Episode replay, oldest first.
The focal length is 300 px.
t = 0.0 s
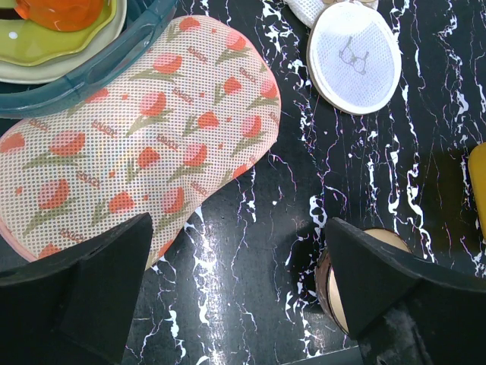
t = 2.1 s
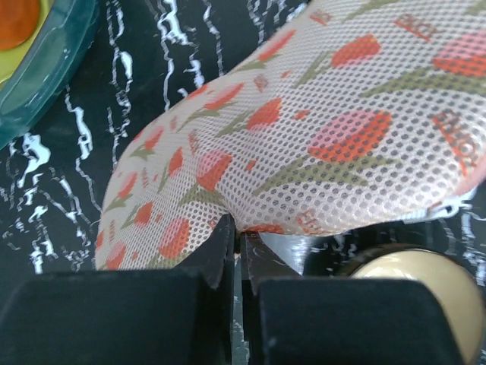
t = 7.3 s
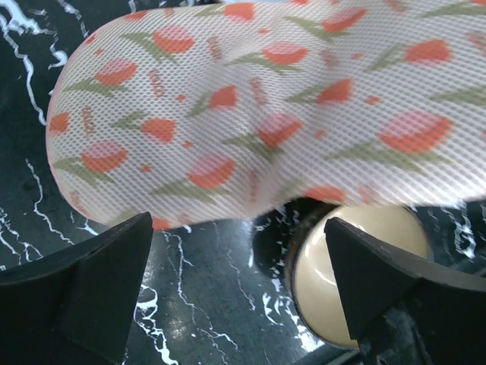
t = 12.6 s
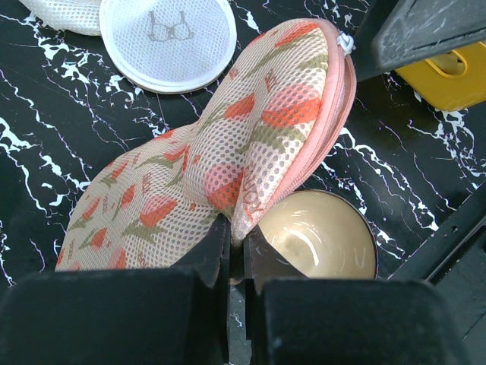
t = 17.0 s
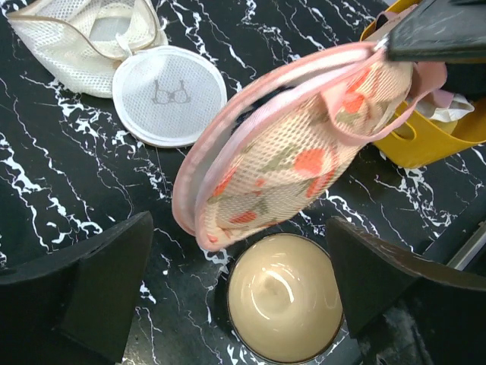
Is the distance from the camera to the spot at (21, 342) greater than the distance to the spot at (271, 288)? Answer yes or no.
No
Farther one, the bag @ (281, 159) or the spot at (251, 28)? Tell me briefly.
It would be the spot at (251, 28).
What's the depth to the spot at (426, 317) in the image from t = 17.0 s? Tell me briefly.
That's 7.3cm.
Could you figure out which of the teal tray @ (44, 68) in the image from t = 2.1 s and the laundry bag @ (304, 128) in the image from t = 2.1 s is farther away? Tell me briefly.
The farther one is the teal tray.
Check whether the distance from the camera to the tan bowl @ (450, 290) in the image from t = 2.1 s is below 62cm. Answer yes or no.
Yes
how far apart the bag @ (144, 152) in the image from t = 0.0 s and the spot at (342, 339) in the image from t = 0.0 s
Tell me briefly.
Close to 33.7cm.
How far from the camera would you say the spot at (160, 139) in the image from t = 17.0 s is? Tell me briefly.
It's roughly 40.3cm from the lens.
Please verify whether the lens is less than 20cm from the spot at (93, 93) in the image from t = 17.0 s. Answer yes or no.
No
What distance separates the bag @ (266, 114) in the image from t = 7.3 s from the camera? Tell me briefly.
It's roughly 17.5cm from the lens.
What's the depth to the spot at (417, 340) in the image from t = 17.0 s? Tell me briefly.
The camera is 7.7cm from the spot at (417, 340) in the image from t = 17.0 s.
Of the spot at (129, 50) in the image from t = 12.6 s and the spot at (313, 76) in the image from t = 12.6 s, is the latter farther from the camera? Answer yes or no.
No
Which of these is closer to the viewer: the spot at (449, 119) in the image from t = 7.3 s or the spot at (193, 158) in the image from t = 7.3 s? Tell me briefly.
Going with the spot at (449, 119) in the image from t = 7.3 s.
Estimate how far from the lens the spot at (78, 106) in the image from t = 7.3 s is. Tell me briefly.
19.9cm.
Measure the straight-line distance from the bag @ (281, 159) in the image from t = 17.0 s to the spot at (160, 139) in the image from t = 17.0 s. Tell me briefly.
That's roughly 27.9cm.
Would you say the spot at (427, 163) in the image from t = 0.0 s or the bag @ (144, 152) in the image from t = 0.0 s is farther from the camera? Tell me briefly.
That would be the spot at (427, 163) in the image from t = 0.0 s.
